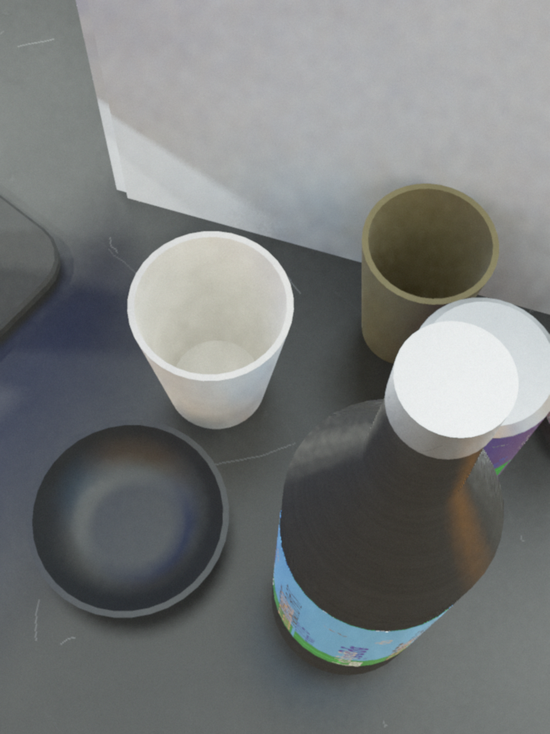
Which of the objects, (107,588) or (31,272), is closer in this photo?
(107,588)

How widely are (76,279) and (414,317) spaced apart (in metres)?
0.204

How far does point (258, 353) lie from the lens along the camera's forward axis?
55.7cm

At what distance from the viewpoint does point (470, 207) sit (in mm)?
503

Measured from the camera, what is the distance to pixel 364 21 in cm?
42.0

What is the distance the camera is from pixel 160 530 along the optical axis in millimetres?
532

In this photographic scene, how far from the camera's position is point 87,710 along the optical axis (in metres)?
0.501

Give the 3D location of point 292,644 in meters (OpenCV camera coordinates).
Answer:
(0.008, 0.134, 0.497)

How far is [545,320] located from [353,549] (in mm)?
307

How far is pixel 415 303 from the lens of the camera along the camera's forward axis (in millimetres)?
483

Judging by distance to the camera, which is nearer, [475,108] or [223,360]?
[475,108]

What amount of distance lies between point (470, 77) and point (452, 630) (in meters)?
0.269

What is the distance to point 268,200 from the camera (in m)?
0.567

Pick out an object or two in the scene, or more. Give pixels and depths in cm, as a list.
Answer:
- bowl (127, 518): 53.3 cm
- bottle (394, 504): 29.9 cm

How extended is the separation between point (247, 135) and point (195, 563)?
216 mm

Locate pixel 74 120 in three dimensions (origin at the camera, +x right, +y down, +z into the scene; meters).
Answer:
(-0.123, -0.151, 0.631)

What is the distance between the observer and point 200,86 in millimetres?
491

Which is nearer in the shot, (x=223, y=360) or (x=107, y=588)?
(x=107, y=588)
